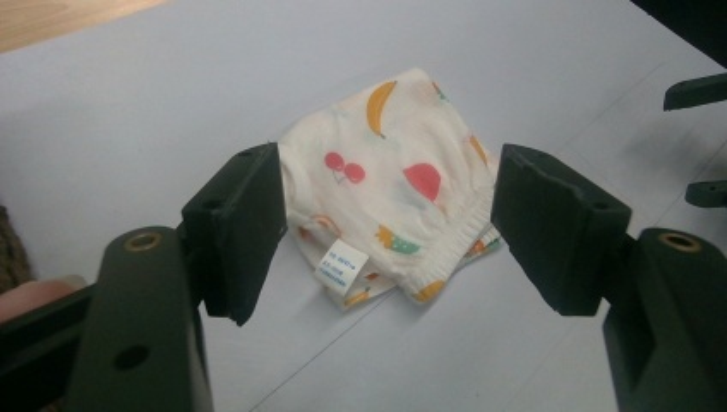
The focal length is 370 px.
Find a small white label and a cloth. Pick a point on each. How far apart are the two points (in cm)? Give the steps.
Small white label: pixel (343, 260), depth ≈ 20.1 cm
Cloth: pixel (390, 167), depth ≈ 26.2 cm
Gap in the image plane ≈ 6.3 cm
Depth gap = 26.2 − 20.1 = 6.1 cm
Total distance = √(gap in the image plane² + depth gap²) = √(6.3² + 6.1²) = 8.8 cm
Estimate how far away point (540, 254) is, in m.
0.092
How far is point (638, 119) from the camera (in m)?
0.344
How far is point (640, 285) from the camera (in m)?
0.067
